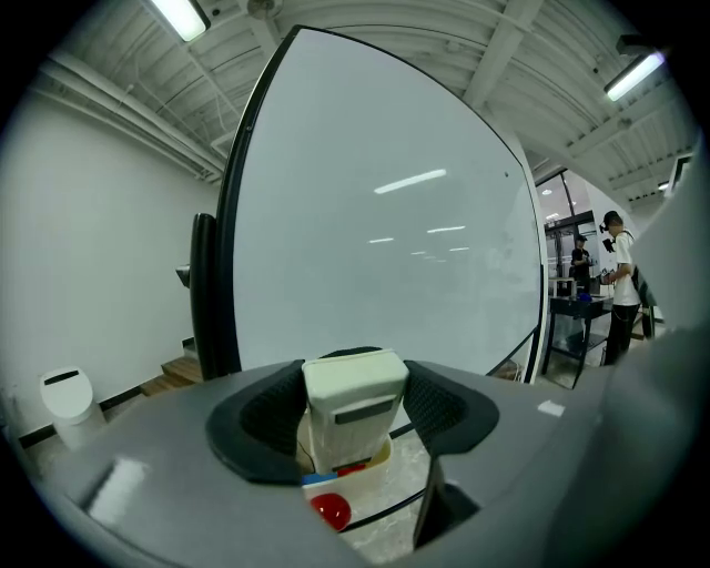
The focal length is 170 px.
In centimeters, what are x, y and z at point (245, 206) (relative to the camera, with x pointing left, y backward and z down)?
(11.3, -14.7, -7.7)

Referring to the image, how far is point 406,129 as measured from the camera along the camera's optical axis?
231mm

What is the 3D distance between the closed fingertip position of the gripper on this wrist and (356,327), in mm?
88

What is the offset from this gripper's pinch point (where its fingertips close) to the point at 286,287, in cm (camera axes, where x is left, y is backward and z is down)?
(7.9, -5.7, -4.6)

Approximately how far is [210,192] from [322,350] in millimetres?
3098

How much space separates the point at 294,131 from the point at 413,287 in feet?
0.862

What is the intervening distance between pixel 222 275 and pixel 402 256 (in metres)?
0.213

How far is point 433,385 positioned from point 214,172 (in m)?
2.919

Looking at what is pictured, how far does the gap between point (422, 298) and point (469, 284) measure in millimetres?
135

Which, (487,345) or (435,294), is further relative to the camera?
(487,345)

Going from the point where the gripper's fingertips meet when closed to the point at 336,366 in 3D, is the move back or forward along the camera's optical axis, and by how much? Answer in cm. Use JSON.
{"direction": "back", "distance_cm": 3.0}

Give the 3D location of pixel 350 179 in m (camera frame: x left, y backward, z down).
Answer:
(0.006, -0.191, -0.128)

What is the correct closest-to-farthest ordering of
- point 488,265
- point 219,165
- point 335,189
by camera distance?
point 335,189 < point 488,265 < point 219,165

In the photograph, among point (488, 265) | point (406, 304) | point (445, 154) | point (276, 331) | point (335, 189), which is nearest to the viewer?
point (276, 331)

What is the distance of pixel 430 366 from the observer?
0.076 meters

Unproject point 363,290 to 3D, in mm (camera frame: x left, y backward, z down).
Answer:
(-10, -200, 11)

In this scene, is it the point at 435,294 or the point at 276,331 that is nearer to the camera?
the point at 276,331

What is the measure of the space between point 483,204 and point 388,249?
12.44 inches

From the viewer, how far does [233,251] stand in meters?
0.145

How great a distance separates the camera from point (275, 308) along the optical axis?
6.38 inches

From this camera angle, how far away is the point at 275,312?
16.2cm

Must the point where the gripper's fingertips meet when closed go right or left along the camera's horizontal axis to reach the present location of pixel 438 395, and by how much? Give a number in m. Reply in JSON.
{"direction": "right", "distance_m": 0.028}

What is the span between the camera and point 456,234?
0.271 meters

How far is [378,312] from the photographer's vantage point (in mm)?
209

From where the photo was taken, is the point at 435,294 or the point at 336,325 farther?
the point at 435,294

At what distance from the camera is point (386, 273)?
21.2 cm

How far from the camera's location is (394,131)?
22.0cm
